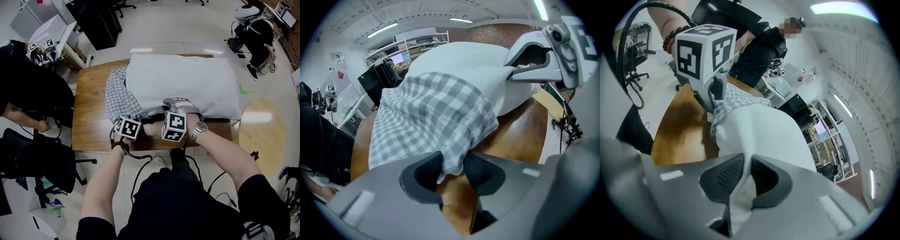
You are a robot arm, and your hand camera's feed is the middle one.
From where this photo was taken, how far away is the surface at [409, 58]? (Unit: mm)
~1954 millimeters
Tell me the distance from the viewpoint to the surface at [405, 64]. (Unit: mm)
~1849 millimeters
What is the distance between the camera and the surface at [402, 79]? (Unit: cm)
~169.6 centimeters
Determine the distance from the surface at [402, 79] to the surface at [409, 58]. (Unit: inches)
~43.0 inches
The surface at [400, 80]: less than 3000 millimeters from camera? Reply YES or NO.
YES
